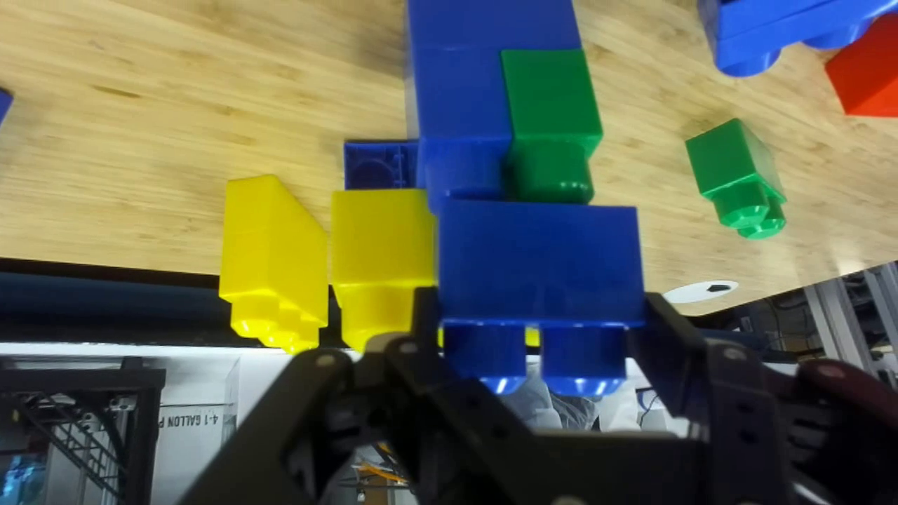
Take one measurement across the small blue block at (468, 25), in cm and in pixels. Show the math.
Real span ~ 6.0 cm
Opposite edges: (409, 25), (577, 25)
Apparent span = 577 - 409 = 168 px
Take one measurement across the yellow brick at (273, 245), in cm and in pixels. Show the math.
Real span ~ 10.7 cm
Opposite edges: (273, 176), (273, 346)
Apparent span = 346 - 176 = 170 px
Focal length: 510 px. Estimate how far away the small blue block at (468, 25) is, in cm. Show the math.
Depth = focal length * real span / apparent span = 510 * 6.0 / 168 = 18.2 cm
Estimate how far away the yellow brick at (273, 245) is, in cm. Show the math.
Depth = focal length * real span / apparent span = 510 * 10.7 / 170 = 32.1 cm
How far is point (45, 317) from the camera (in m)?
0.485
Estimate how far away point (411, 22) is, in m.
0.182
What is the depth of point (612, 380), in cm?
15.1
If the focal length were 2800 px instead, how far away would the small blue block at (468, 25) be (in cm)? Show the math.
Depth = focal length * real span / apparent span = 2800 * 6.0 / 168 = 100.0 cm
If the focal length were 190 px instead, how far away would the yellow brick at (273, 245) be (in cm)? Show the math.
Depth = focal length * real span / apparent span = 190 * 10.7 / 170 = 12.0 cm
